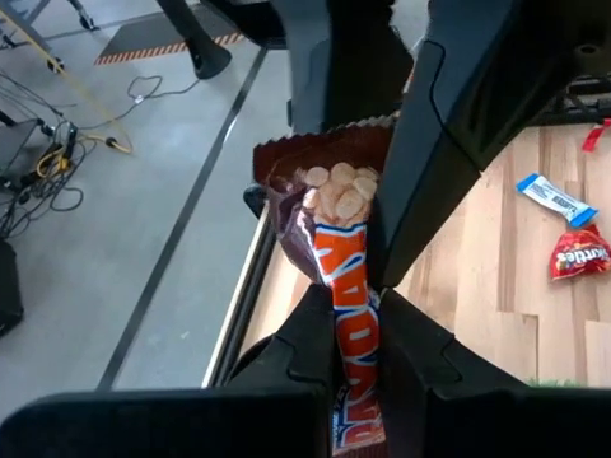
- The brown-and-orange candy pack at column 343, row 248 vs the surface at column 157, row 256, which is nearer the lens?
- the brown-and-orange candy pack at column 343, row 248
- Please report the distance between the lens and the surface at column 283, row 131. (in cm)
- 208.2 centimetres
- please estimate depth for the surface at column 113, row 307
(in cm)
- 188.8 centimetres
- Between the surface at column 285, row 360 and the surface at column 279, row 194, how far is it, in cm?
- 3.6 centimetres
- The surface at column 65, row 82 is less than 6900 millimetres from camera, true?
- yes
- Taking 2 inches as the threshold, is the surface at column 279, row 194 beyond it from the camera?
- yes
